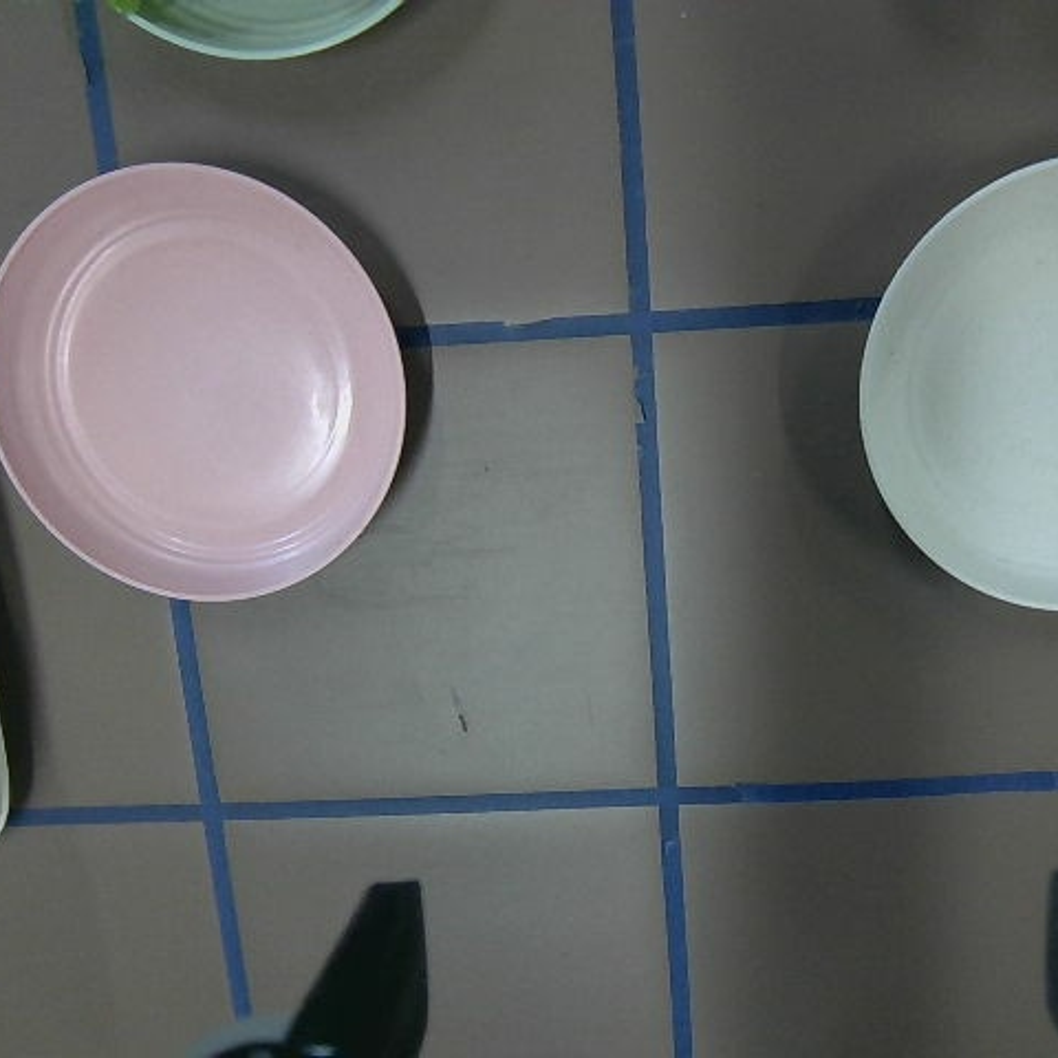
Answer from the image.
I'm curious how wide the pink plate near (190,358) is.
Close to 19.8 centimetres.
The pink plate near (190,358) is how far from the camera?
I'd estimate 48.3 centimetres.
